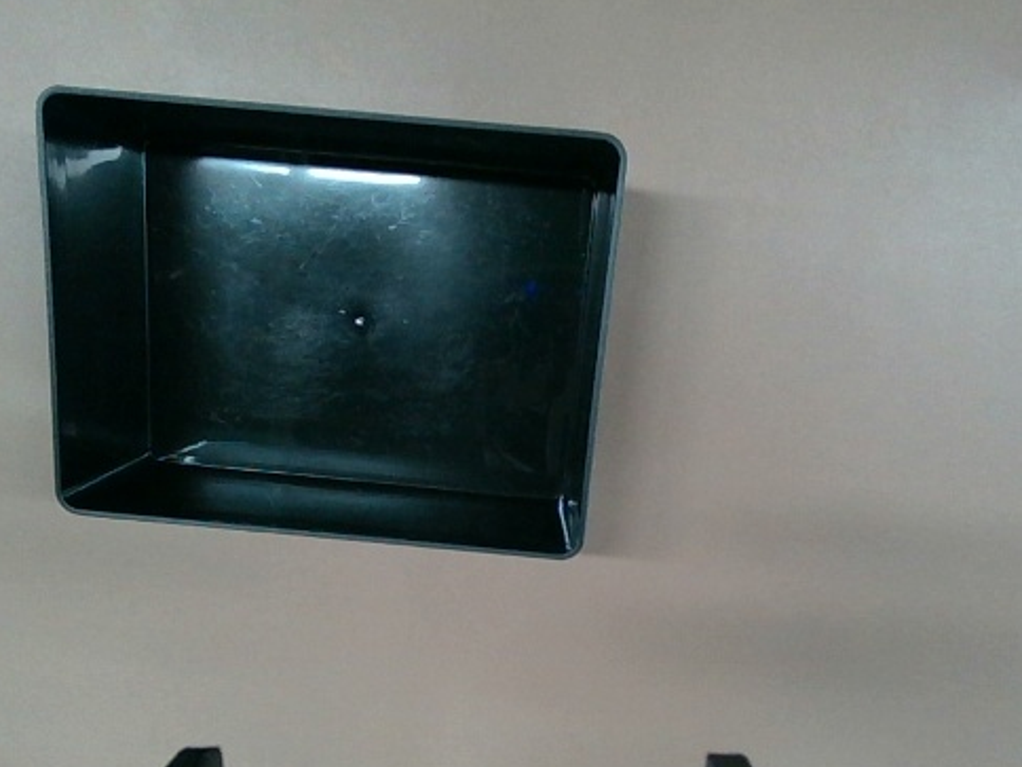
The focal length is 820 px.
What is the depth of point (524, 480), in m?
0.583
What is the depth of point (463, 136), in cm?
45.3
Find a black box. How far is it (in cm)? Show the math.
Position in the image: (100, 307)
Endpoints: (299, 531), (334, 112)
Size in pixels = √((334 - 299)² + (531 - 112)²) = 420 px
Physical size ≈ 24.3 cm
Depth = focal length × physical size / size in pixels = 820 × 24.3 / 420 = 47.4 cm
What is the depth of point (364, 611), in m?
0.608
